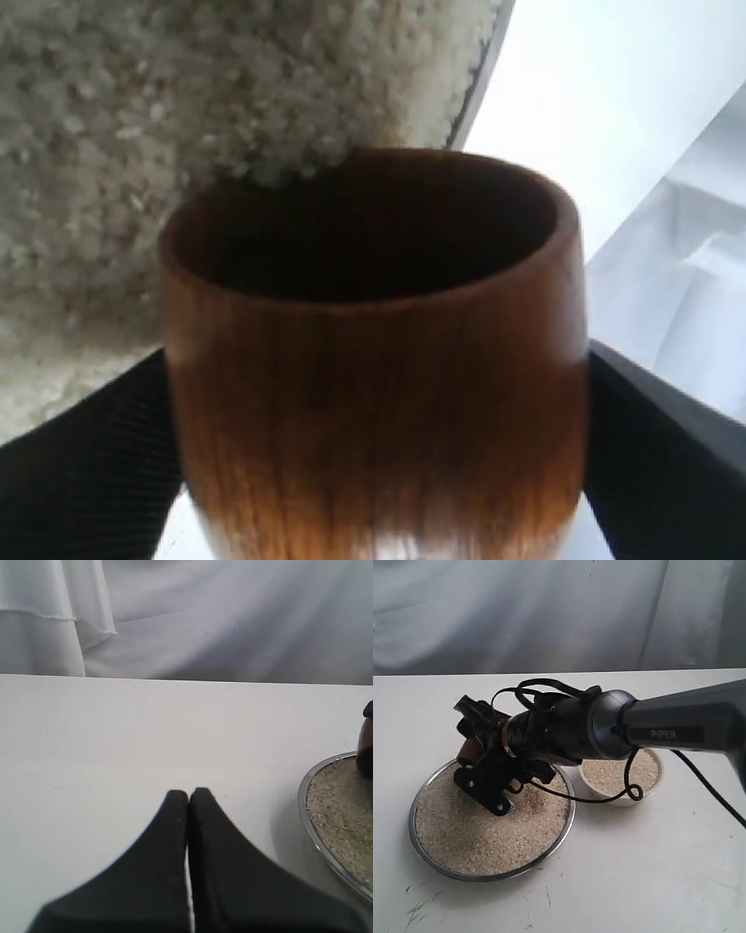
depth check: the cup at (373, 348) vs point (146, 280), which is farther Point (146, 280) is farther.
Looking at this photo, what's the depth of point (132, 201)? I'd estimate 10.2 centimeters.
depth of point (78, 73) The camera is 8.4 centimeters from point (78, 73).
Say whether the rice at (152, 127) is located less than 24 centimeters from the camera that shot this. yes
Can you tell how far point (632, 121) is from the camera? 35.7 centimeters, roughly.
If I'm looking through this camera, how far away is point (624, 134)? Close to 36.3 centimeters.
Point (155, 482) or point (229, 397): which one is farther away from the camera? I'd go with point (155, 482).
